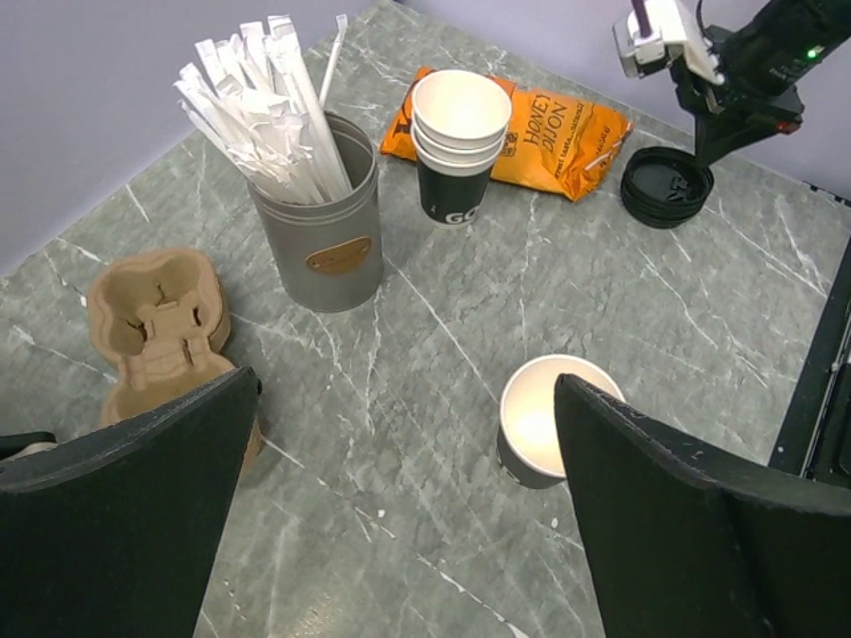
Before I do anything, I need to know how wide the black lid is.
Approx. 3.4 inches
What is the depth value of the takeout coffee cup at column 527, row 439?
Approx. 14.4 inches
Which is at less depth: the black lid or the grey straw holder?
The grey straw holder
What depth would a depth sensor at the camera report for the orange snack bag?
Approx. 23.9 inches
